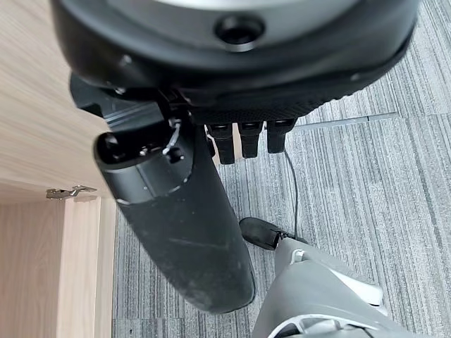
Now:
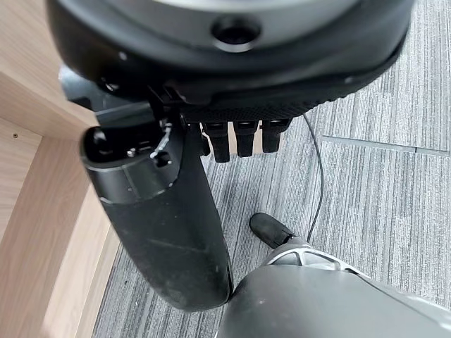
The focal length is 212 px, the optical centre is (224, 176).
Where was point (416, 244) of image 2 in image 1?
[394, 205]
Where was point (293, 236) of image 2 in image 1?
[282, 232]
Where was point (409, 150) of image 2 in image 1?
[362, 120]
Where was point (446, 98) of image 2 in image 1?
hidden
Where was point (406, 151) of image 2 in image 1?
[360, 121]
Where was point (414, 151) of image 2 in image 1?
[367, 119]
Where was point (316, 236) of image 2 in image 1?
[303, 225]
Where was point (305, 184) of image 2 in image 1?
[279, 178]
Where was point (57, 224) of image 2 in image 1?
[39, 296]
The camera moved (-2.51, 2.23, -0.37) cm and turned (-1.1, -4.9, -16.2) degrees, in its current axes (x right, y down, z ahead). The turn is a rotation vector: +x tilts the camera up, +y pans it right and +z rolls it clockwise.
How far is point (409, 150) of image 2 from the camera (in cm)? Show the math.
In image 1: (362, 120)
Lens distortion: small
Corrected for the turn = (362, 120) rotated by (1.1, 4.9, 16.2) degrees = (402, 158)
Shift in y = 158 - 150 = 8 px, too small to triangulate
Depth ~ 57.6 cm
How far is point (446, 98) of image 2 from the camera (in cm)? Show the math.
In image 1: hidden, so can't triangulate
Depth ~ 59.1 cm
